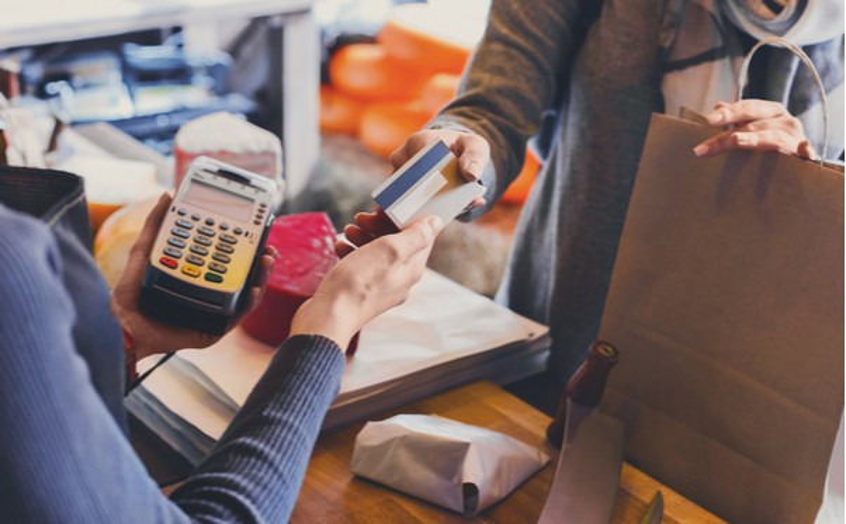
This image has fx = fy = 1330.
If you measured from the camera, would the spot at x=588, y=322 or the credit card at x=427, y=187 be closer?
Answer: credit card at x=427, y=187
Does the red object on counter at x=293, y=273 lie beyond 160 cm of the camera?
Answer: no
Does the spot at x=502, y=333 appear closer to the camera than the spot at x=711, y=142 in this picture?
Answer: no
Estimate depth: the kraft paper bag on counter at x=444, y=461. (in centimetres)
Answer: 107.2
